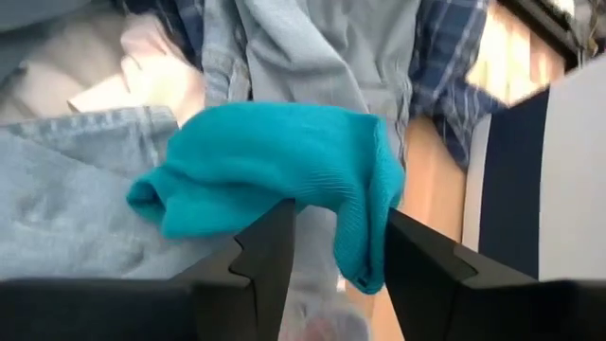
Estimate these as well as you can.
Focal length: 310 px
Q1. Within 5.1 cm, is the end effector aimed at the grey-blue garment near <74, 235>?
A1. No

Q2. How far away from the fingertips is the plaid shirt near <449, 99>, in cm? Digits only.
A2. 28

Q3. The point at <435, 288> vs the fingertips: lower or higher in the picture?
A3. Lower

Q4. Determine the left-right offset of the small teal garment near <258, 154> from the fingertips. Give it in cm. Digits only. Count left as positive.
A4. 3

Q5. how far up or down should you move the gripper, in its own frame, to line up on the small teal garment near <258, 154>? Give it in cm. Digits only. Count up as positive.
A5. 2

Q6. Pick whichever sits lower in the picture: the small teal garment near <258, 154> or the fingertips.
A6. The fingertips

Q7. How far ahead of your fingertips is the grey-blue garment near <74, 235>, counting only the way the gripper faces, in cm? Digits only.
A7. 2

